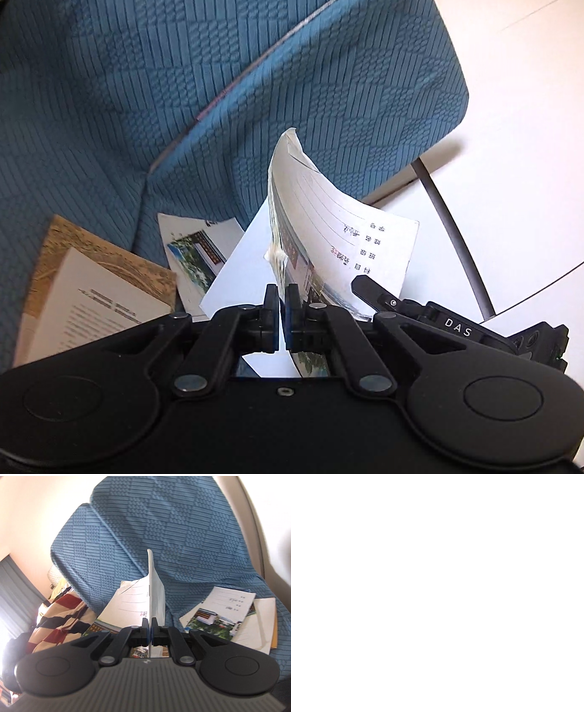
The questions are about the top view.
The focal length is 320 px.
Q1. What's the depth to the point at (x=424, y=23)? Roughly is fine. Reply in plain English.
A1. About 0.36m from the camera.

Q2. What is the true 3D distance from the point at (x=348, y=90) to the blue textured sofa cover at (x=138, y=89)? Roughly is fine. Reply in plain English.
A2. About 0.31m.

Q3. Range to the point at (x=197, y=222)? Roughly is fine. Reply in plain English.
A3. About 0.53m.

Q4. Which object, the point at (x=449, y=160) or the point at (x=147, y=268), has more distance to the camera? Reply in plain English.
A4. The point at (x=449, y=160) is deeper.

